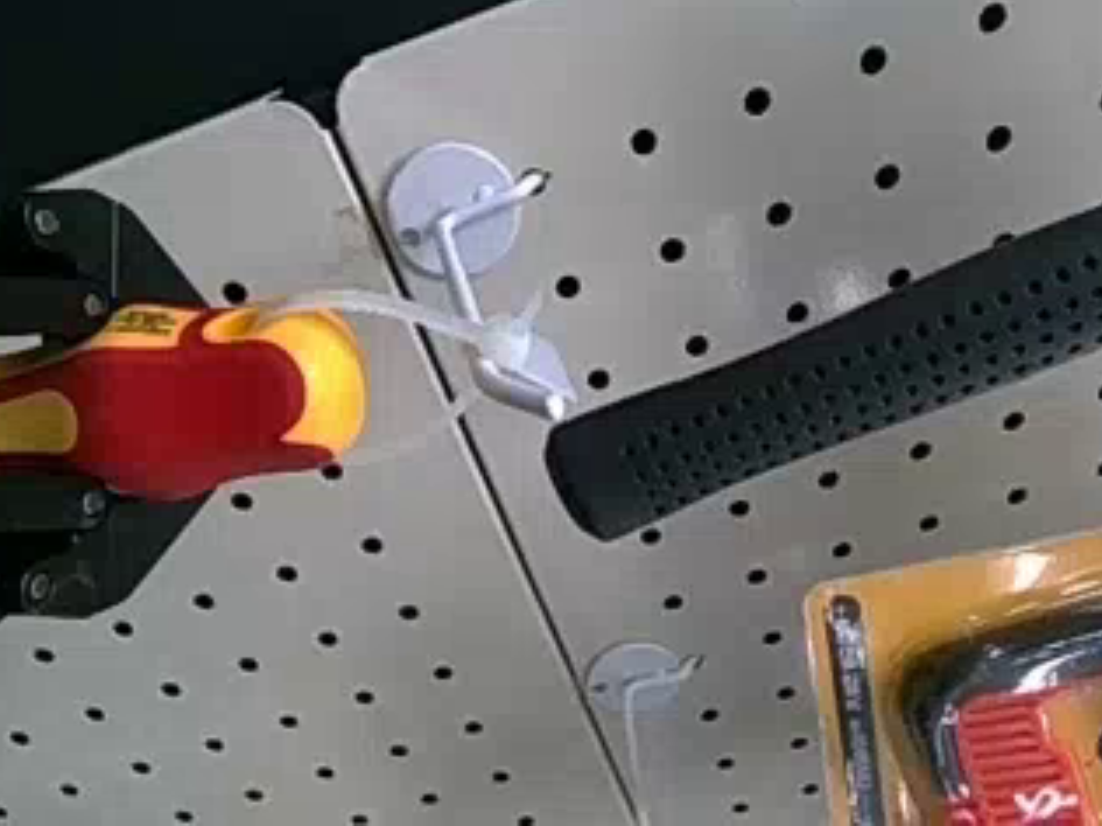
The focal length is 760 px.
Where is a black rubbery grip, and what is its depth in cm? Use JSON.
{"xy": [1058, 292], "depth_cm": 12.1}
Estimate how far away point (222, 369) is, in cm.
11.9
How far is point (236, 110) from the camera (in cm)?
18.0
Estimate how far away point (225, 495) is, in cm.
22.4
